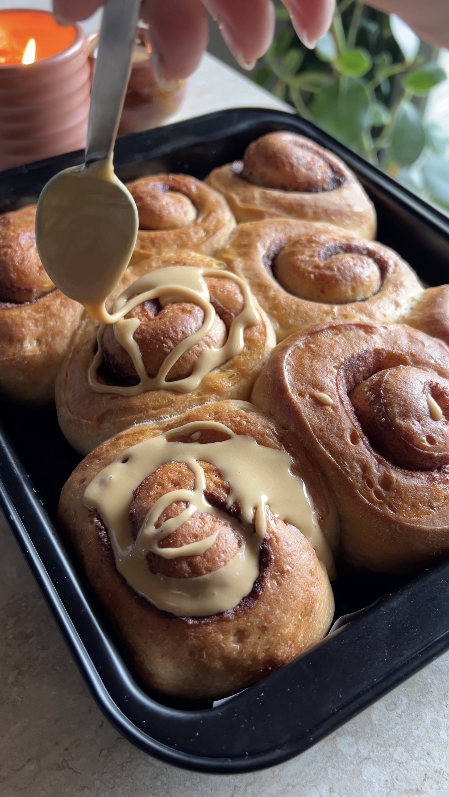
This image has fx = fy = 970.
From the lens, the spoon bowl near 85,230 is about 32.4 centimetres away.
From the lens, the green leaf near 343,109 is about 59.4 centimetres away.
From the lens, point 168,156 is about 46.3 centimetres away.
